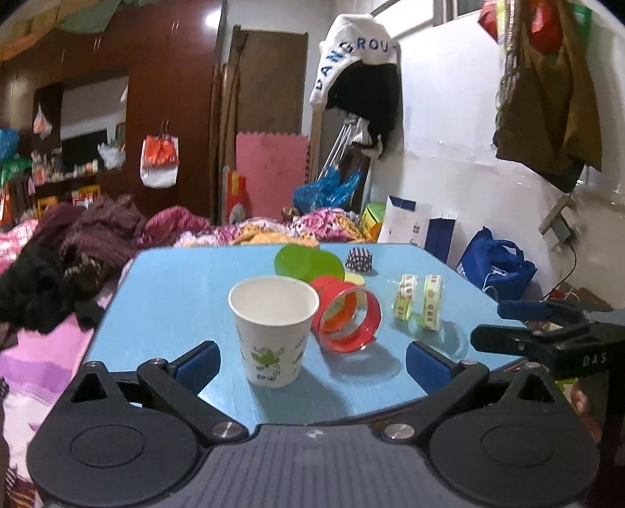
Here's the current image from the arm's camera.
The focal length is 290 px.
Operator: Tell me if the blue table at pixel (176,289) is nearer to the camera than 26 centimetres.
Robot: no
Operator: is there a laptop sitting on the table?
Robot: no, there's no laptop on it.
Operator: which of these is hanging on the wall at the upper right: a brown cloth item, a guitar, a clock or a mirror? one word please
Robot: cloth
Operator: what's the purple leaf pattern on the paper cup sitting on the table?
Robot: the leaf pattern on the cup is actually green, not purple.
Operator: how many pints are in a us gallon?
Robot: there are 8 pints in a us gallon.
